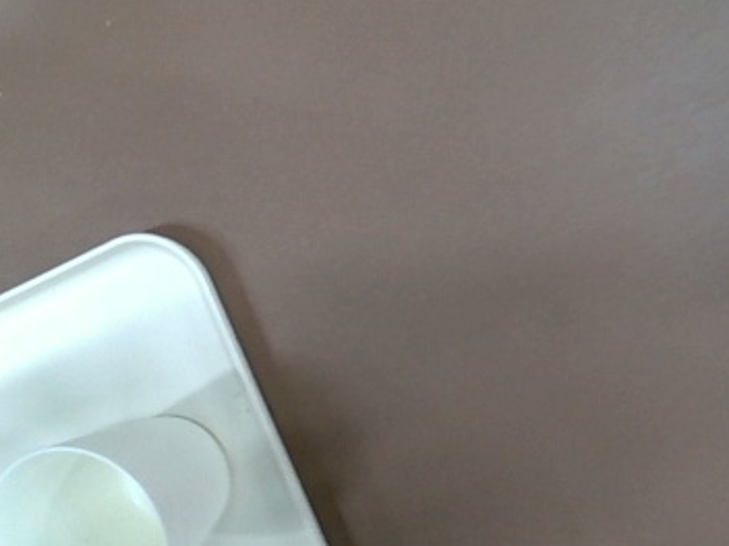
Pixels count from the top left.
From the camera's viewpoint, is the point at (162, 342) closer in than the point at (713, 255)? Return a boolean. Answer: False
How far is the point at (71, 524) from where the picture was taken (metres)? Answer: 0.336m.
Depth to the point at (355, 240), please. In metres, please. Answer: 0.345m.
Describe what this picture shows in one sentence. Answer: A white tray with a white cup on it sits at the lower left of a plain brown surface.
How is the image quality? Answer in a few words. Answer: Soft, slightly blurry and a little grainy.
Estimate the camera's range to the tray at (5, 329). In metres, please. Answer: 0.385m.
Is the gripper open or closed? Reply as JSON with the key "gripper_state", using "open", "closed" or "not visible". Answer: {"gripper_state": "not visible"}
